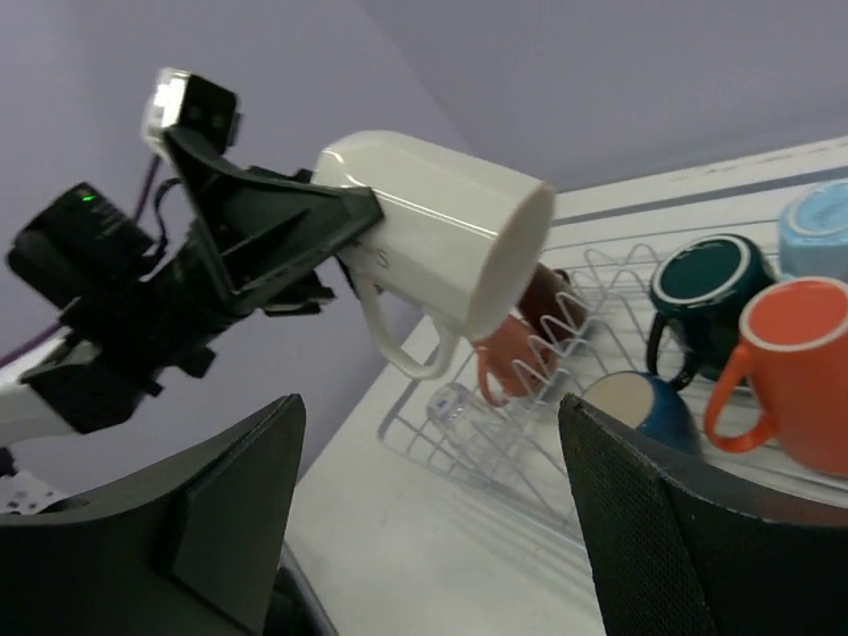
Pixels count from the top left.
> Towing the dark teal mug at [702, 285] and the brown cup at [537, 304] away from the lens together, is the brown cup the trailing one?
no
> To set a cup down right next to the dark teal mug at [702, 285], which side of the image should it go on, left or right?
right
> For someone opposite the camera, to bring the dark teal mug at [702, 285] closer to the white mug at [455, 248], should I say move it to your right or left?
right
